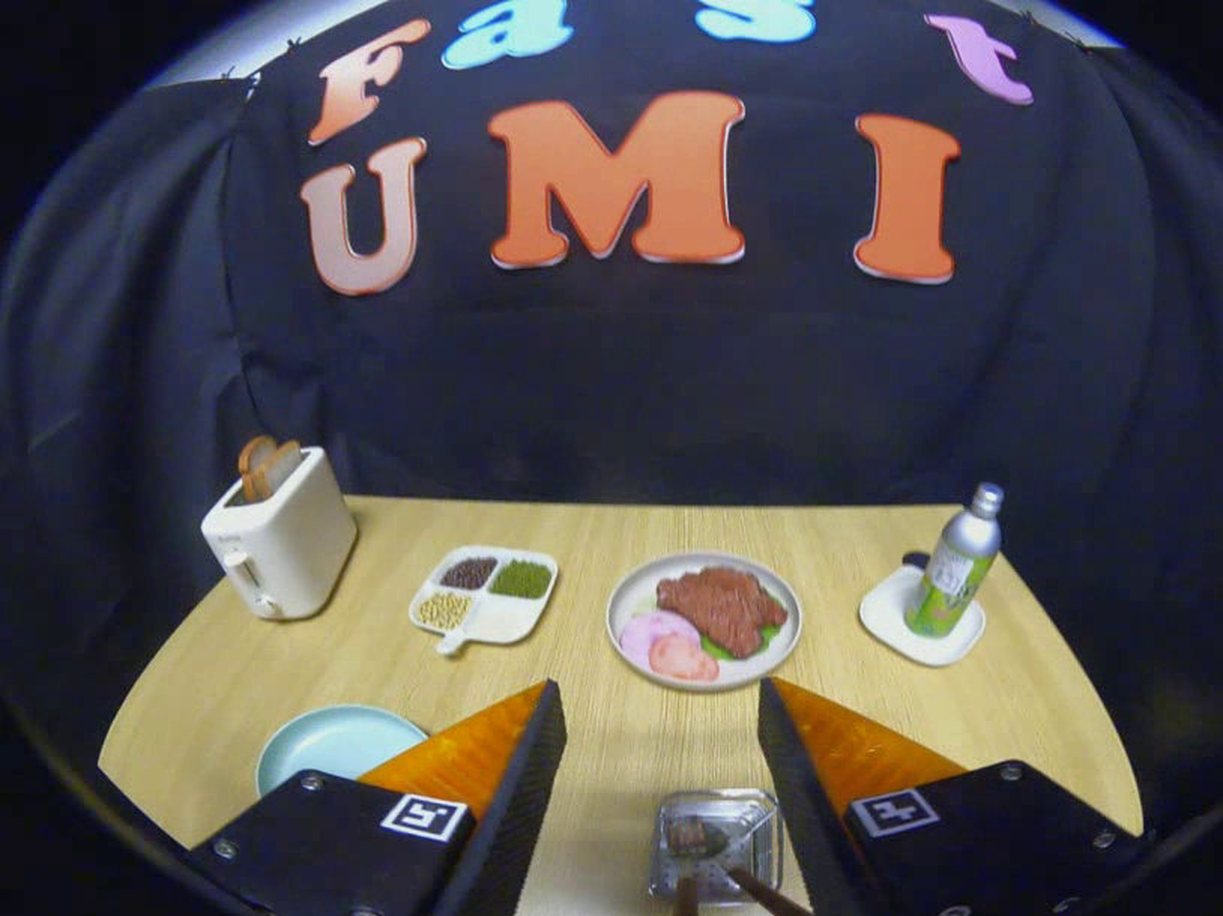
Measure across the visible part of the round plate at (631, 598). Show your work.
Physical size: about 20.4 cm
Edges: (607, 620), (801, 620)
Size in pixels = 801 - 607 = 194 px
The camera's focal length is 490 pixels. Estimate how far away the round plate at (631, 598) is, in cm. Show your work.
Depth = focal length * physical size / size in pixels = 490 * 20.4 / 194 = 51.5 cm
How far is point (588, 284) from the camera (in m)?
0.617
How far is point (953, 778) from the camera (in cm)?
6.4
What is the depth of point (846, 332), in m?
0.597
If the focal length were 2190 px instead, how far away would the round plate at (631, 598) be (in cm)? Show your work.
Depth = focal length * physical size / size in pixels = 2190 * 20.4 / 194 = 230.3 cm
